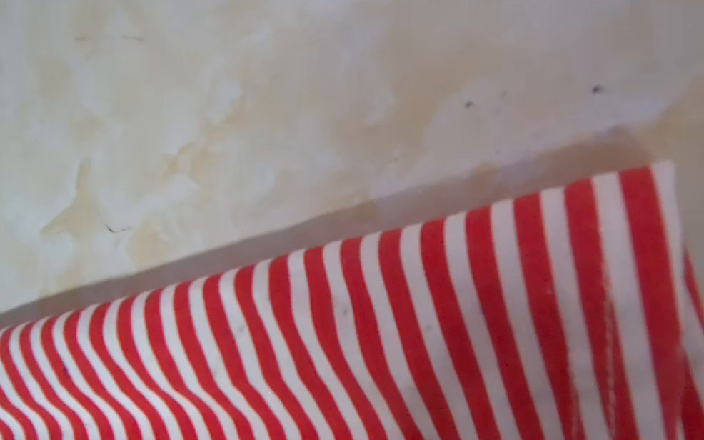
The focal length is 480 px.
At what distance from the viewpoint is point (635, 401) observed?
0.09 meters

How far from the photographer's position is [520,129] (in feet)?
0.32

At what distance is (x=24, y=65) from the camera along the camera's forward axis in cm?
14.5

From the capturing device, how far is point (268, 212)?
0.12 metres

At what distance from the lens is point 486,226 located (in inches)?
3.72

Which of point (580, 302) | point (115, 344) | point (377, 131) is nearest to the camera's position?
point (580, 302)

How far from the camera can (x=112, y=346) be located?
0.436ft

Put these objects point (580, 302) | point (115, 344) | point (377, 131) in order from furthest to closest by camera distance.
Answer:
point (115, 344) > point (377, 131) > point (580, 302)

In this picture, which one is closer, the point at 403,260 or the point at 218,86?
the point at 403,260

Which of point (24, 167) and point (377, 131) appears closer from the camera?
point (377, 131)

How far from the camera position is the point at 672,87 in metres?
0.09

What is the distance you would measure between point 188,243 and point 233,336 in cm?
2.7

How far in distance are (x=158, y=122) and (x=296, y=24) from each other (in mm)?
44

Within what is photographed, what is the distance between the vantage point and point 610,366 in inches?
3.41

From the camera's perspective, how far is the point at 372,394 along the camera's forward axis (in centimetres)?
10.9

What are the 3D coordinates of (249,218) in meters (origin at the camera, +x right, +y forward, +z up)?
(-0.025, 0.122, 0.000)

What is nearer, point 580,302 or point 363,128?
point 580,302

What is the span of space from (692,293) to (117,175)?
0.456ft

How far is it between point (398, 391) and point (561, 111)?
0.07 m

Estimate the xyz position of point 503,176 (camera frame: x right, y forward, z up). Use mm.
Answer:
(32, 99, 8)

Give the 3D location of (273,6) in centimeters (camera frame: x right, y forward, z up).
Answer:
(-1.7, 11.5, 4.4)

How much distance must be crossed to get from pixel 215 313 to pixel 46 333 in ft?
0.19

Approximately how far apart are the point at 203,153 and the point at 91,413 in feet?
0.26
